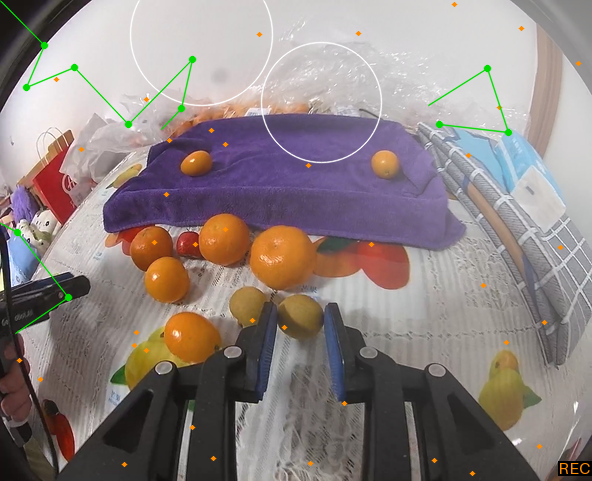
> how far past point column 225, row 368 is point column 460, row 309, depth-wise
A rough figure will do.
Approximately 0.07 m
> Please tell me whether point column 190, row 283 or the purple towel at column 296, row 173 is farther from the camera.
The purple towel at column 296, row 173
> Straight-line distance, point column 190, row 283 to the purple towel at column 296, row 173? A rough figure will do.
Approximately 0.16 m
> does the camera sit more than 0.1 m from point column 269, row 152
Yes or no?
Yes
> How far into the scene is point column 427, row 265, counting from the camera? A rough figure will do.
Approximately 0.16 m
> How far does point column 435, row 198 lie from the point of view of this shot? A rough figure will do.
Approximately 0.17 m
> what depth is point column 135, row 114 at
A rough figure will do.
Approximately 0.25 m
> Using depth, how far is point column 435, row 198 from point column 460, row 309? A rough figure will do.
Approximately 0.10 m
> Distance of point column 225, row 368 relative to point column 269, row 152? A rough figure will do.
Approximately 0.27 m
